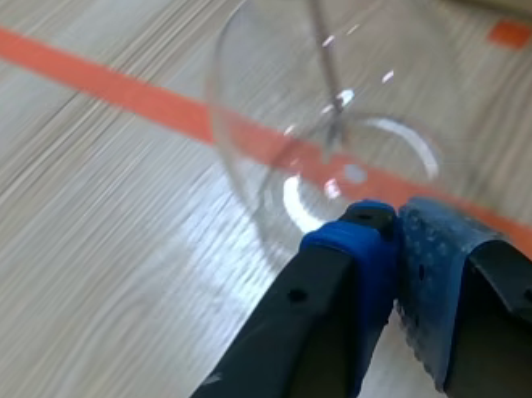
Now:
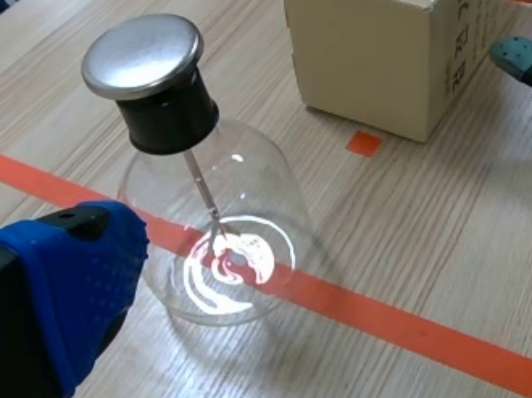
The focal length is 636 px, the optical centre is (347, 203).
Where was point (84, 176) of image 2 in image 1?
[148, 69]
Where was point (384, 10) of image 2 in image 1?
out of view
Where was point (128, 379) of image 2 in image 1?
[213, 329]
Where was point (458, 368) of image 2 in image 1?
out of view
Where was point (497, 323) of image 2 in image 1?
out of view
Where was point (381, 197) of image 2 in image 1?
out of view
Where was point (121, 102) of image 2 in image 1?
out of view
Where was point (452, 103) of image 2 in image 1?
out of view
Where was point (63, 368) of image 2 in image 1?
on the gripper
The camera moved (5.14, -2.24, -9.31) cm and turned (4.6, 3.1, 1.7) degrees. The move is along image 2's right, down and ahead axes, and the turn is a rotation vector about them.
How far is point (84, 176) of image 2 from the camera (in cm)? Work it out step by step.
In image 1: (148, 69)
Lens distortion: small
Without the rotation = (148, 69) rotated by (-4.6, -3.1, -1.7) degrees = (109, 126)
Disparity in y = 126 - 176 = -50 px
Pixels from centre = 126 - 203 = -77 px
Depth = (focal length · move down - pixels from centre · move ahead) / disparity = (636 · (-2.24) - (-77) · (-9.31)) / (-50) = (-1424.64 - 716.87) / (-50) = -2141.51 / (-50) = 42.8 cm
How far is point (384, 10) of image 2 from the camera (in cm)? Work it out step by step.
In image 1: out of view, so can't triangulate
Estimated depth ≈ 35.6 cm
